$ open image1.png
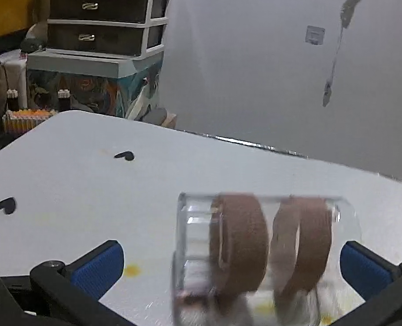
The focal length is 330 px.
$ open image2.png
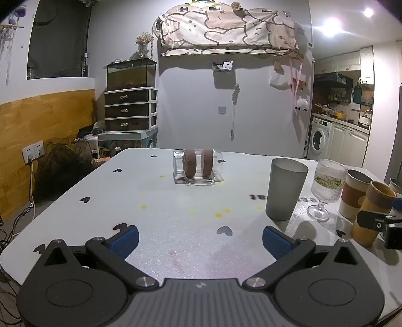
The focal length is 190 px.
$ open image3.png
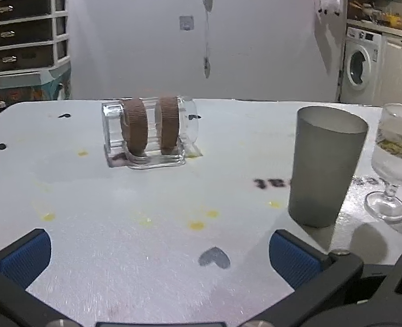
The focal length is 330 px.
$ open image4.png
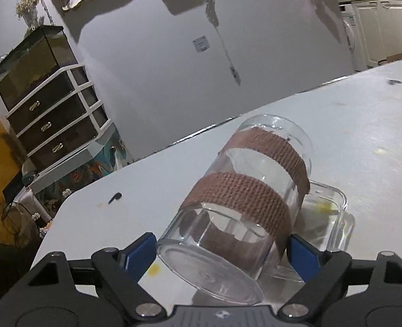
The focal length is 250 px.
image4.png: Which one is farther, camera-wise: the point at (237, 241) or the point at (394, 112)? point at (394, 112)
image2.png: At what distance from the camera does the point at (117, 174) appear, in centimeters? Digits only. 52.7
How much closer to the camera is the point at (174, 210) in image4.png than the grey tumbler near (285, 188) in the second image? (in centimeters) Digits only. 4.2
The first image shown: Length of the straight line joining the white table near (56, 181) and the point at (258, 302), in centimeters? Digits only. 24.6
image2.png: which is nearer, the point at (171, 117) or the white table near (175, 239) white table near (175, 239)
